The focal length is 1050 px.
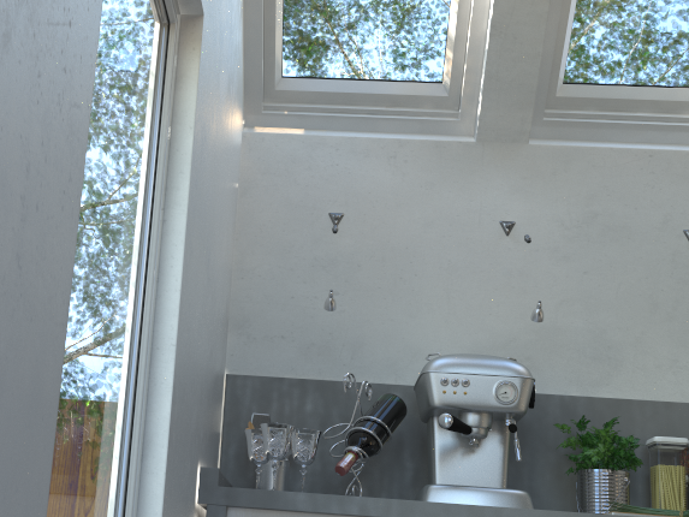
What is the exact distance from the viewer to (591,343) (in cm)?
356

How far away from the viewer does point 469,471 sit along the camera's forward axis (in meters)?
3.19

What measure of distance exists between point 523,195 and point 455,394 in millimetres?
915

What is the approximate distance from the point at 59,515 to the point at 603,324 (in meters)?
2.37

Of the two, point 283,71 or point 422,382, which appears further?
point 283,71

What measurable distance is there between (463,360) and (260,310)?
766 mm

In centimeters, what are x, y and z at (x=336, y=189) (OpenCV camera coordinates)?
(-3, -24, 371)

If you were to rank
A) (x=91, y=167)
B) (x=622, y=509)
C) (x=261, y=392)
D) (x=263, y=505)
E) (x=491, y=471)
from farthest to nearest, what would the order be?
(x=261, y=392)
(x=491, y=471)
(x=622, y=509)
(x=263, y=505)
(x=91, y=167)

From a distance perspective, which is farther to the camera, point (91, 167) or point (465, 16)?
point (465, 16)

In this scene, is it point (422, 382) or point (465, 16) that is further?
point (465, 16)

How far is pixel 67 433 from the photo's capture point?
165cm

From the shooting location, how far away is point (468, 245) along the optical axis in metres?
3.66

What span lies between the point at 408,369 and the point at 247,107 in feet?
3.62

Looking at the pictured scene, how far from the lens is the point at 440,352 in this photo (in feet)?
11.6

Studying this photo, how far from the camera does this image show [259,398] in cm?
346

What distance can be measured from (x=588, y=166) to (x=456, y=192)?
1.51 ft

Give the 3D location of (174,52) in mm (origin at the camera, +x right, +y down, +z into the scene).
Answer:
(-398, -488, 2504)

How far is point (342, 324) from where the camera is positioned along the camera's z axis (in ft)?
11.7

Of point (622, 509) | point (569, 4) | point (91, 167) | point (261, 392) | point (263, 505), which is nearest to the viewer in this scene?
point (91, 167)

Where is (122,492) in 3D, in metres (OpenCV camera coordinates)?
(-0.47, 0.49, 2.13)

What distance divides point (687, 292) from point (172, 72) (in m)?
1.98

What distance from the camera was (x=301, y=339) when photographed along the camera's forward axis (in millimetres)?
3535

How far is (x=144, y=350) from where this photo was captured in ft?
7.44
